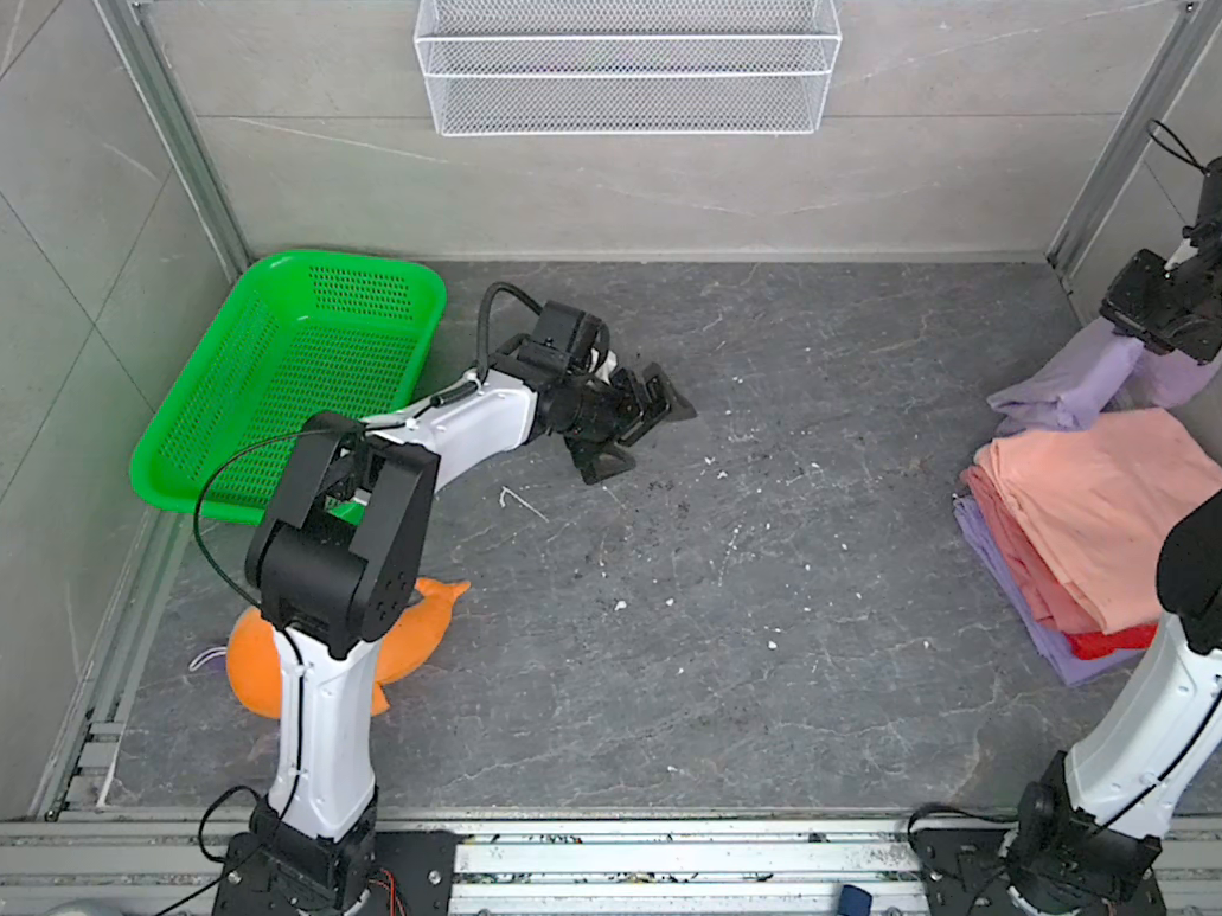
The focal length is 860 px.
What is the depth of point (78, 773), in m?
0.834
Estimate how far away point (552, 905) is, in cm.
74.2
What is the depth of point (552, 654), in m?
0.878
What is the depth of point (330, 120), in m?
1.085
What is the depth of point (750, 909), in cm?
74.1
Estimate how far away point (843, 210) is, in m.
1.202
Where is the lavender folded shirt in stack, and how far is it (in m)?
(1073, 671), 0.858 m
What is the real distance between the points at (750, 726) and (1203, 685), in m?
0.403
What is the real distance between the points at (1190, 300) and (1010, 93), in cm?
44.0
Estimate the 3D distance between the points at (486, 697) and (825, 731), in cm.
33.2
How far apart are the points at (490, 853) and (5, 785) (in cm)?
45.2
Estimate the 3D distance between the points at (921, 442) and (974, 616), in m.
0.214
